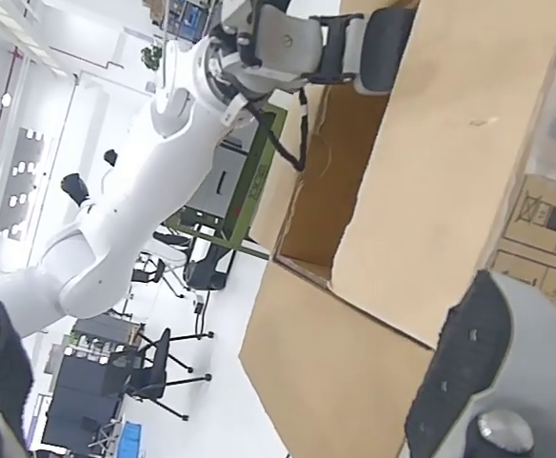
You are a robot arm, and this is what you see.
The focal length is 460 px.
### What depth would a depth sensor at the camera report for pixel (398, 266) (cm)?
27.3 cm.

### Which one is more distant from the lens: pixel (332, 200) or pixel (355, 320)?
Pixel (332, 200) is further.

### How far does the camera sit from pixel (313, 138) (cm)?
Close to 51.1 cm.

### How much distance lies between pixel (398, 266) and pixel (332, 200), point to point (cm)?
About 25.5 cm, straight-line.

### Give the depth of pixel (367, 76) relative to the camera. (Unit: cm)
I'd estimate 35.4 cm.

### What's the depth to pixel (247, 32) (cm)?
I'd say 31.7 cm.

### distance from camera to pixel (304, 368) (cm)?
I'd estimate 34.9 cm.

